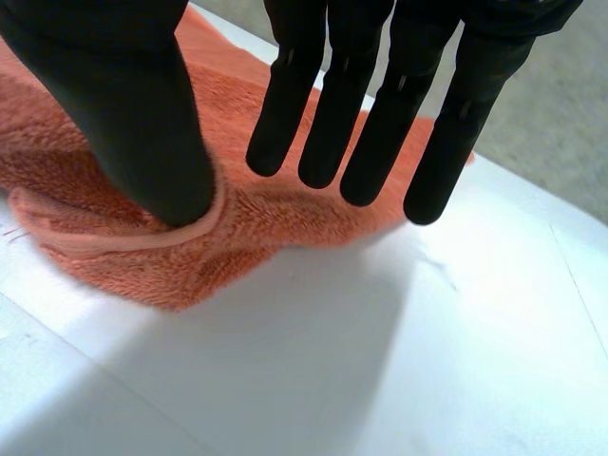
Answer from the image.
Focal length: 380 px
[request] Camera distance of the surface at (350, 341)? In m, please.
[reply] around 0.233m
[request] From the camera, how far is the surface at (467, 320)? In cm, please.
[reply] around 28.9cm
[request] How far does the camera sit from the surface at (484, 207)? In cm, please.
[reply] around 42.1cm
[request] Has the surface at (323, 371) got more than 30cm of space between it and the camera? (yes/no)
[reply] no
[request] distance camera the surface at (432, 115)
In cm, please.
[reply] around 55.0cm
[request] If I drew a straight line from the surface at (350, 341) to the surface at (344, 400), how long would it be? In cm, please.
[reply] around 3.7cm
